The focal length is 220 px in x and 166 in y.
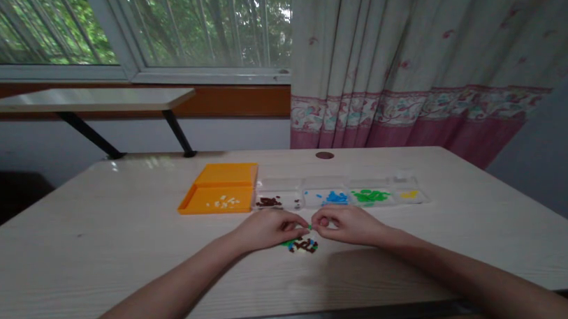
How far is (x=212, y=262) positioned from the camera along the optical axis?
0.850 ft

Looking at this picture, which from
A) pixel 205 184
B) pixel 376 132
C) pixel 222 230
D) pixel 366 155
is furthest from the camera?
pixel 376 132

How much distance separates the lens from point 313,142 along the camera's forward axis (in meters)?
0.809

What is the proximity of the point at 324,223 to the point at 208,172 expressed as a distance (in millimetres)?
320

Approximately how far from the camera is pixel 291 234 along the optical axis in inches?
12.19

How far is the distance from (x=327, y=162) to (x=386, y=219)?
25.5 centimetres

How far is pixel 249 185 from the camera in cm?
47.4

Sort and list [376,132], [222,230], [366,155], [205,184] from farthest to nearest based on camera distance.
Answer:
[376,132] → [366,155] → [205,184] → [222,230]

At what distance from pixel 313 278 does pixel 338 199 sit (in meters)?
0.197

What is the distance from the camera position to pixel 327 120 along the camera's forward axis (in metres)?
0.733

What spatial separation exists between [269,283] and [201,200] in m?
0.244

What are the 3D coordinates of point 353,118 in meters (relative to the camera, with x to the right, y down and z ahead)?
(0.243, -0.185, 0.748)

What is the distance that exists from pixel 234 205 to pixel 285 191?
11.0 centimetres

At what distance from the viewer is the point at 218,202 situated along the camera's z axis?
0.423 m

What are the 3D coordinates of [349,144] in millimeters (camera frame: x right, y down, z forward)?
(257, -77, 829)

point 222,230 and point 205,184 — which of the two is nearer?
point 222,230

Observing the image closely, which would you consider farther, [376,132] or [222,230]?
[376,132]

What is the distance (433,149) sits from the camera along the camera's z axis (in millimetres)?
634

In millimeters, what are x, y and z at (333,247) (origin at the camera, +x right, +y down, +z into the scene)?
(77, 180, 310)

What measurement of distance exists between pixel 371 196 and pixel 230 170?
1.088 feet

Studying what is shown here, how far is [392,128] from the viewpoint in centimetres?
79.9

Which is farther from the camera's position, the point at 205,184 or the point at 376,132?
the point at 376,132

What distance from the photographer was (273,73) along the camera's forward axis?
0.795m
